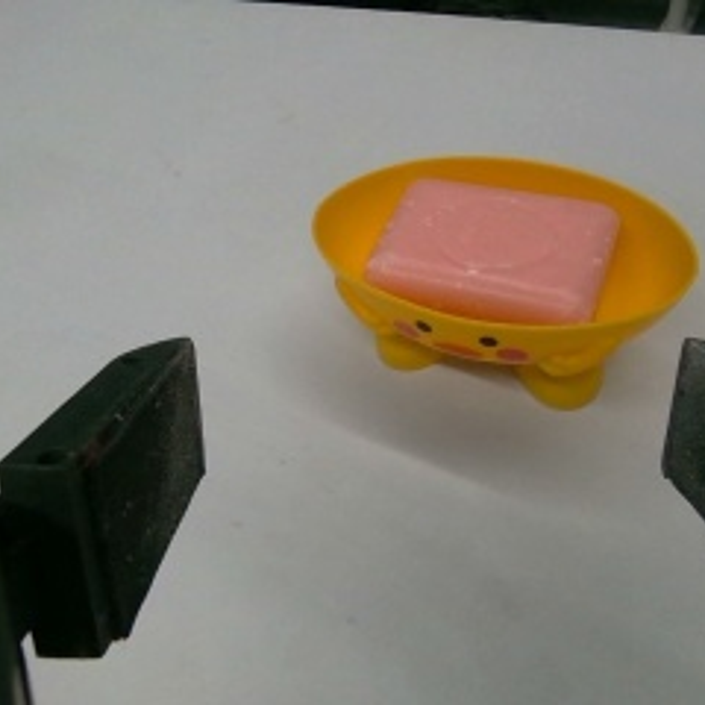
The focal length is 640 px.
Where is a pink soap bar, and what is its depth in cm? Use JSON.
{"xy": [492, 254], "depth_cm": 20.6}
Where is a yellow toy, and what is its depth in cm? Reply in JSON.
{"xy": [556, 356], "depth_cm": 19.8}
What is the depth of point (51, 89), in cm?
43.7
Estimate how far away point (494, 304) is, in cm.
19.9
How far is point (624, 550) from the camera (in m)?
0.20
